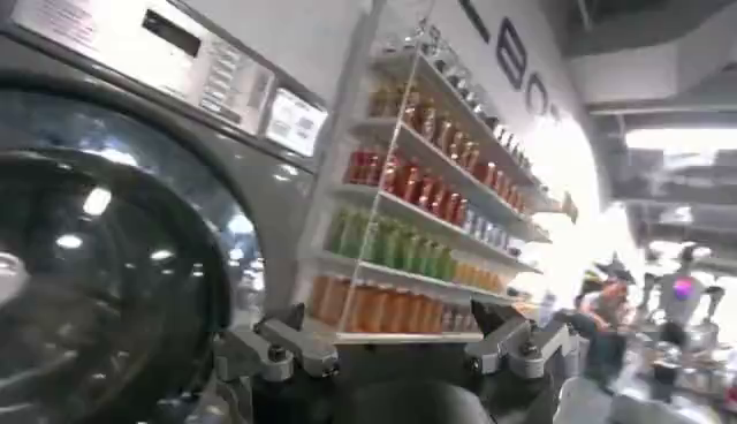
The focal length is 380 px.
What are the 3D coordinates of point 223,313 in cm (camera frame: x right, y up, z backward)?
(-23.8, -15.1, -60.8)

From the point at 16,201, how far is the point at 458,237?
2148 millimetres

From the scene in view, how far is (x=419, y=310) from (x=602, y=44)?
3.76 meters

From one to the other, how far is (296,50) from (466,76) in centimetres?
153.2

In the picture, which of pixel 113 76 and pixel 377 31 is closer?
pixel 113 76

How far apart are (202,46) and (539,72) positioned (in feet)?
13.04

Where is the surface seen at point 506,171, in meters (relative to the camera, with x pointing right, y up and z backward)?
(0.982, 0.357, -2.812)

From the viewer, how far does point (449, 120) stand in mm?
2082

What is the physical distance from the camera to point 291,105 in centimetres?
63.7

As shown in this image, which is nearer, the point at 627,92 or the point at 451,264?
the point at 451,264

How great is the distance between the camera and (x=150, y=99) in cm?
47.2

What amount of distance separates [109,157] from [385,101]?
4.820 ft

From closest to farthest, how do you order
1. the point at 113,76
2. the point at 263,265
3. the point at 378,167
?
1. the point at 113,76
2. the point at 263,265
3. the point at 378,167

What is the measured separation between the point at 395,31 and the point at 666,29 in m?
3.42

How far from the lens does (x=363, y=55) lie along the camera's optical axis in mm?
1844

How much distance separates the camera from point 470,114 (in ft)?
6.83

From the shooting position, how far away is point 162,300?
56.8 cm

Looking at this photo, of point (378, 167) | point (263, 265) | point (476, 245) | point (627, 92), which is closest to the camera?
point (263, 265)

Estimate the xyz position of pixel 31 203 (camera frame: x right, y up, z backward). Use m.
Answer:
(-0.398, 0.019, -0.440)

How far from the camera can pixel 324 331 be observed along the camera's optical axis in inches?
68.06

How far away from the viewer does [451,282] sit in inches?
92.83

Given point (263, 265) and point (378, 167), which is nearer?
point (263, 265)

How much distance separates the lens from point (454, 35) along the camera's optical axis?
2540 mm
